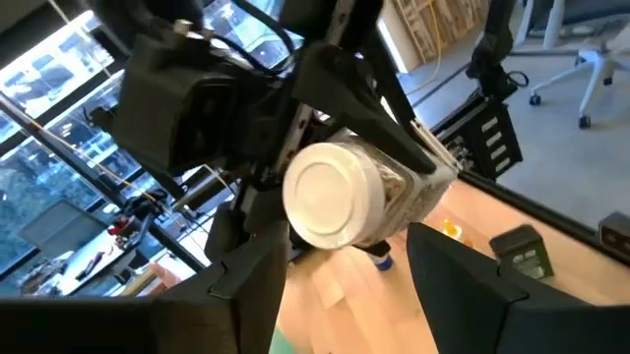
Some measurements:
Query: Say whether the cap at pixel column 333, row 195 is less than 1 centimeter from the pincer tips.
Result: No
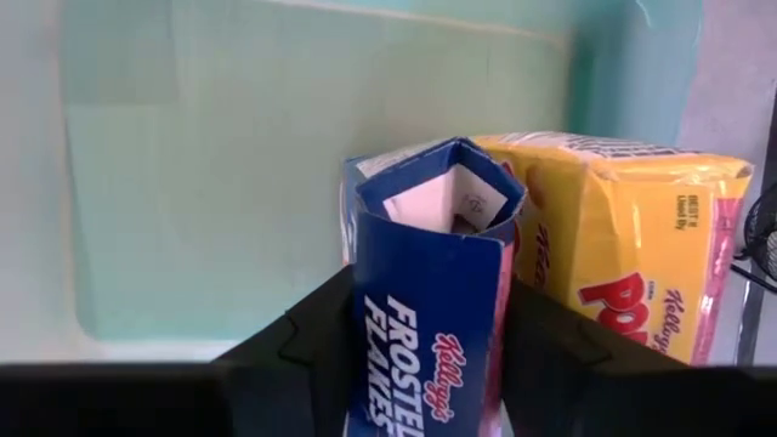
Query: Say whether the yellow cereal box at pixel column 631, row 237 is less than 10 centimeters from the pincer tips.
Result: Yes
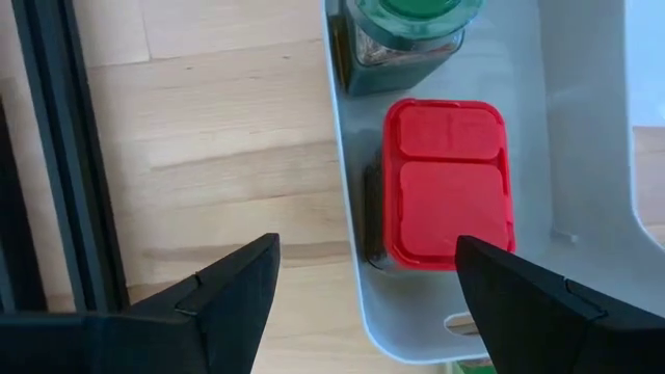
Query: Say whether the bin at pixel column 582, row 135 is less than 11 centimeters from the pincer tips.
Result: No
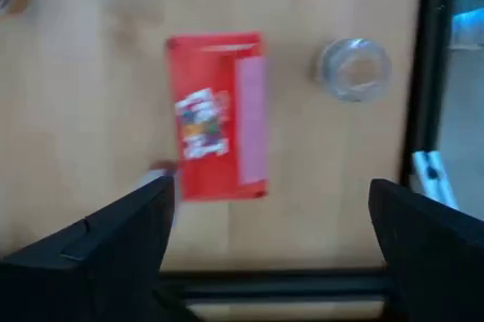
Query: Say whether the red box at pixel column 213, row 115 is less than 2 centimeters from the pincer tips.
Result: No
